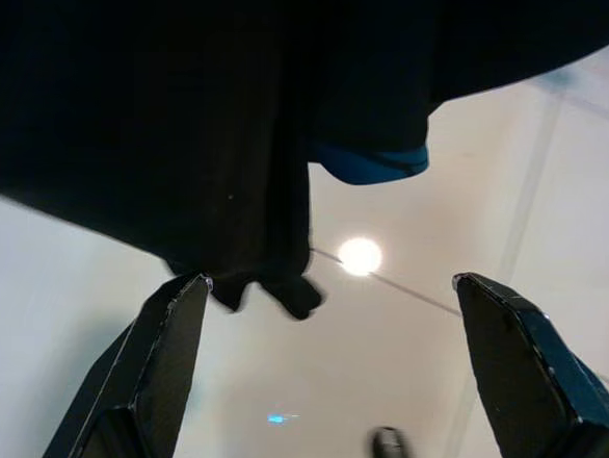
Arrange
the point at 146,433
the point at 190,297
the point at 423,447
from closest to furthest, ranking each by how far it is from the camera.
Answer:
the point at 146,433
the point at 190,297
the point at 423,447

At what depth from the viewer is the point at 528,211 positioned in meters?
0.841

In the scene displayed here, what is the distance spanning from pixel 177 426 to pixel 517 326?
0.073 metres

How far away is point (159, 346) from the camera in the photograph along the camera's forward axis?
0.255ft

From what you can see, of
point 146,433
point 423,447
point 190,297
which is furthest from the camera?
point 423,447

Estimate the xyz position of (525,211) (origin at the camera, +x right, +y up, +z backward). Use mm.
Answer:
(441, 34, -841)

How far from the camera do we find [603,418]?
0.064 meters

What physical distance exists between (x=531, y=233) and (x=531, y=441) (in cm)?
86.1

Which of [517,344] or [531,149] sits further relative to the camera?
[531,149]

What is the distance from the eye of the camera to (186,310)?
96mm

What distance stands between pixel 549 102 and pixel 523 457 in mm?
995

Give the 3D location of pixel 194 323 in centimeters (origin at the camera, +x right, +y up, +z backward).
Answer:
(-2.7, -2.3, -10.4)

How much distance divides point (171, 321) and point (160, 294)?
10 millimetres

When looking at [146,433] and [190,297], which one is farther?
[190,297]

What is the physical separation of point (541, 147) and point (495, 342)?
92.0cm

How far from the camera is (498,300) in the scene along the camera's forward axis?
0.313 ft

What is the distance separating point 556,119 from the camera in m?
0.887

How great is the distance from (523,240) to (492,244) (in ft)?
0.215

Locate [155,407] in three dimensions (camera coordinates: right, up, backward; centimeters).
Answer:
(-2.7, -3.2, -7.5)

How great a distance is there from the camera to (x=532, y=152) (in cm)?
86.7

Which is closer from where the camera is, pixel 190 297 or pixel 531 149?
pixel 190 297

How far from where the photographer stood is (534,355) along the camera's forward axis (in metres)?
0.076

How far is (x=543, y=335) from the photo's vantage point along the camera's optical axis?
7.9 centimetres
